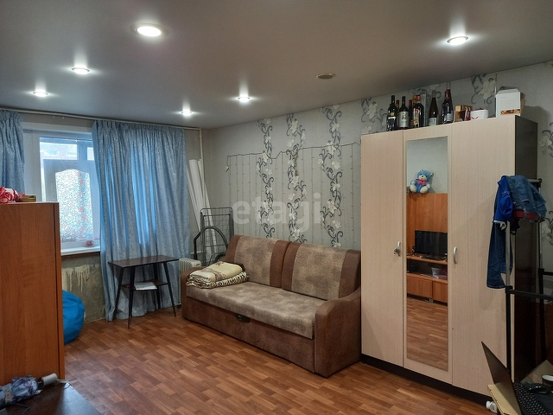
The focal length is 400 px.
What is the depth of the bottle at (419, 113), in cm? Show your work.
Edge pixels: (418, 94), (418, 127)
Physical size: about 26.2 cm
Size in pixels = 127 - 94 = 33 px
Distance = focal length * physical size / size in pixels = 400 * 26.2 / 33 = 317.6 cm
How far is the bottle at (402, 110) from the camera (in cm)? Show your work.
Edge pixels: (403, 95), (403, 129)
Physical size: about 27.3 cm
Size in pixels = 129 - 95 = 34 px
Distance = focal length * physical size / size in pixels = 400 * 27.3 / 34 = 321.2 cm
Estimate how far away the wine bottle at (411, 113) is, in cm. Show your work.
Edge pixels: (410, 99), (410, 128)
Physical size: about 24.2 cm
Size in pixels = 128 - 99 = 29 px
Distance = focal length * physical size / size in pixels = 400 * 24.2 / 29 = 333.8 cm
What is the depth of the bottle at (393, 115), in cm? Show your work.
Edge pixels: (393, 95), (391, 131)
Physical size: about 30.1 cm
Size in pixels = sqrt((393 - 391)^2 + (131 - 95)^2) = 36 px
Distance = focal length * physical size / size in pixels = 400 * 30.1 / 36 = 334.4 cm
